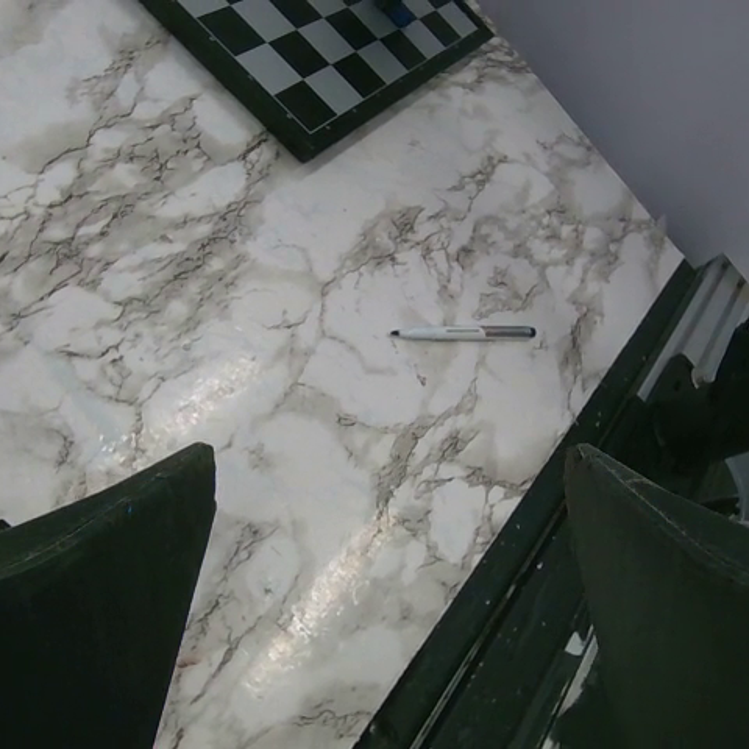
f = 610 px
**From the tips of the fingers, how far forward along the approach axis is the marker at (x=459, y=331)?**
Roughly 23.0 cm.

**Sideways adjustment for the marker at (x=459, y=331)?**
3.8 cm right, approximately.

